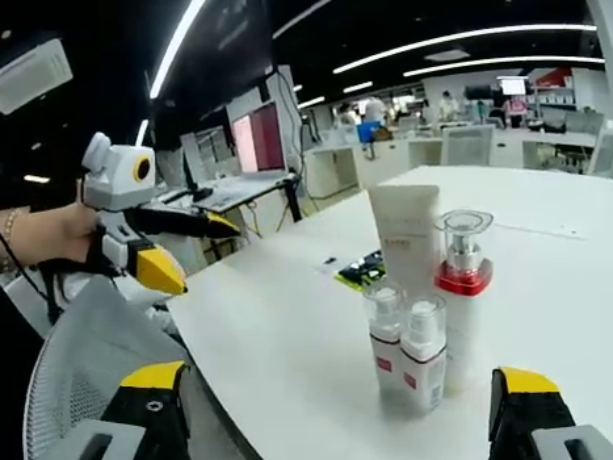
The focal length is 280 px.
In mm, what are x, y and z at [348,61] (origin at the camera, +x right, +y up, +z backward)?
(755, 3320, -4653)

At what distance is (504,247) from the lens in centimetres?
39.9

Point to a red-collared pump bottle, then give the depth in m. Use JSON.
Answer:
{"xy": [462, 295], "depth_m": 0.164}

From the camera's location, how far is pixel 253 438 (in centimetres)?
21.0

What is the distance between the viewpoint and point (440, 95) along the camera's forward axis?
4.655 metres

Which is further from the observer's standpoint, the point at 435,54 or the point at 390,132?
the point at 435,54

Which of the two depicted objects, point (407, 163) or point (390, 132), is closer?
point (407, 163)

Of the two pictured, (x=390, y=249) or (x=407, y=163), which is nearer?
(x=390, y=249)

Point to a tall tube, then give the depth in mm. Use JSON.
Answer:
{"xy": [406, 242], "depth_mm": 206}

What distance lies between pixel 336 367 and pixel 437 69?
6.018 m

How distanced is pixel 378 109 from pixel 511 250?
3.795 meters

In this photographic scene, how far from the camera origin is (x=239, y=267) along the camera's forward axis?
624 millimetres

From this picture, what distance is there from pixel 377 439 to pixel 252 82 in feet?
2.669

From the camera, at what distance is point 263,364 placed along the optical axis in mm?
312

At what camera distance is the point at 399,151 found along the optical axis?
265.8 cm

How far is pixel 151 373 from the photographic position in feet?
0.285

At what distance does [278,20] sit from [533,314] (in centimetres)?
443.8

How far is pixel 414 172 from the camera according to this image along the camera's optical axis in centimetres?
112.8

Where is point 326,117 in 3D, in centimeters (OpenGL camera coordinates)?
(37.4, 230.2, -533.1)
